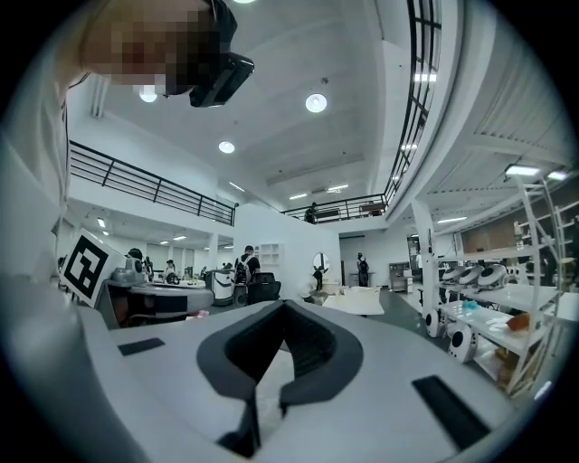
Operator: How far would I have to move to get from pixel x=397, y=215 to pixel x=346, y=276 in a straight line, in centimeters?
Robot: Roughly 334 centimeters in a straight line.
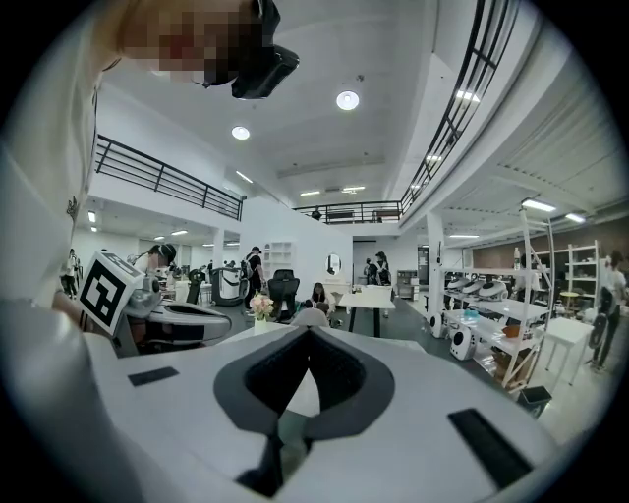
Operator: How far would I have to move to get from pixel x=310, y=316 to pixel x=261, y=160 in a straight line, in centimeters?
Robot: Roughly 710 centimeters in a straight line.
